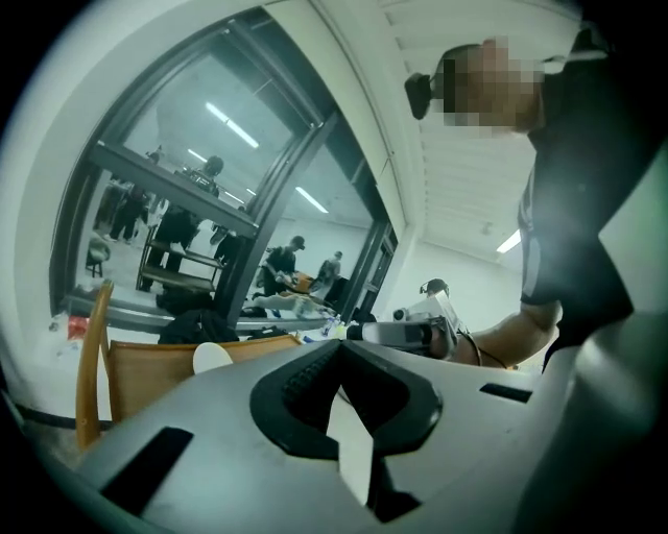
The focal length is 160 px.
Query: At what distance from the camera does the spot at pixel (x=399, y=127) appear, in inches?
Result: Roughly 46.6 in.
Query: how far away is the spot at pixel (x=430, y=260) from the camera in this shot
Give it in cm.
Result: Roughly 332.2 cm from the viewpoint.
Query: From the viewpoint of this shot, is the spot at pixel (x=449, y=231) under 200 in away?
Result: yes
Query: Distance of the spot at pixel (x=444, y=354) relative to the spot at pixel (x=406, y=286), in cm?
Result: Looks like 350.6 cm.
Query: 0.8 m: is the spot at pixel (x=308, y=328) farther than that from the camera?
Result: yes
